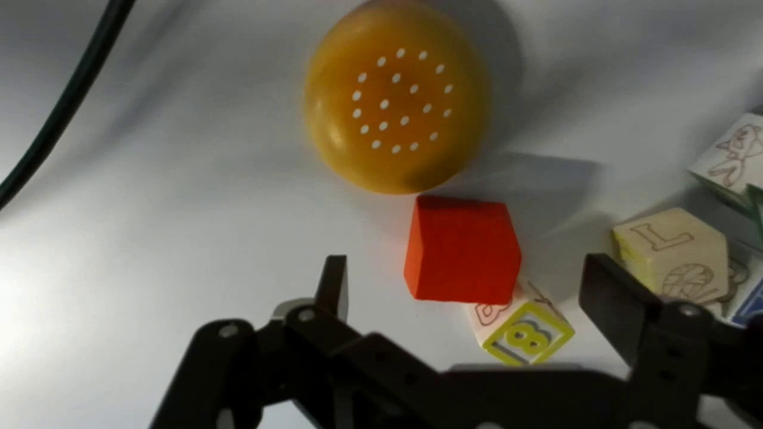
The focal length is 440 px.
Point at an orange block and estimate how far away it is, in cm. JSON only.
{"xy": [467, 251], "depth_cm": 17.2}
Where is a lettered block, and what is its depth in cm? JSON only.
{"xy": [524, 336], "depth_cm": 19.5}
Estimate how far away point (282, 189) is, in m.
0.19
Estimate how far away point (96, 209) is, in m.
0.19
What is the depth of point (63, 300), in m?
0.21
